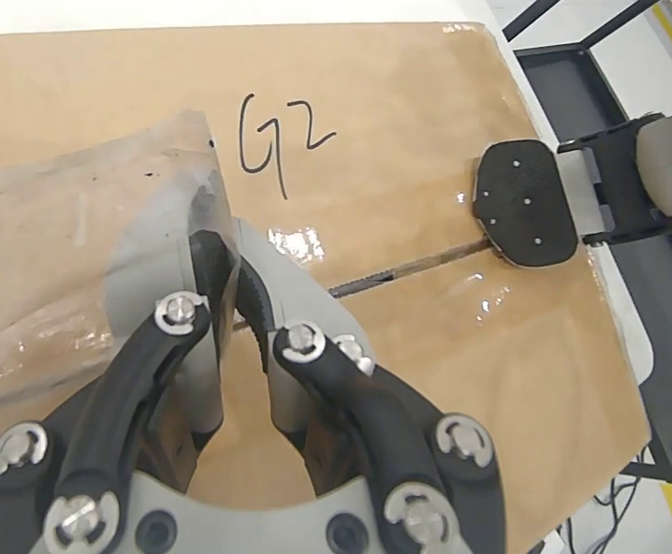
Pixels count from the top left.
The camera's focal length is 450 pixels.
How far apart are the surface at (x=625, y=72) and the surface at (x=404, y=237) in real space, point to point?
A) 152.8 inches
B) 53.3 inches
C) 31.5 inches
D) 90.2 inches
D)
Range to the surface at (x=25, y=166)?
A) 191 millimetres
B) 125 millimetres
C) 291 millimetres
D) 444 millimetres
B)
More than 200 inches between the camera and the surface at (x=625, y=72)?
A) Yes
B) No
B)
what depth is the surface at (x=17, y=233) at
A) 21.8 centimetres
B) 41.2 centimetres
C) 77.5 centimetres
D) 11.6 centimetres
D)
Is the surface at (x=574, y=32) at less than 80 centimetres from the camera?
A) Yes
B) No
B)
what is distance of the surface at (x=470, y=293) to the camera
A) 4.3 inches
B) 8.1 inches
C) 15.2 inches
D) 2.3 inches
B)
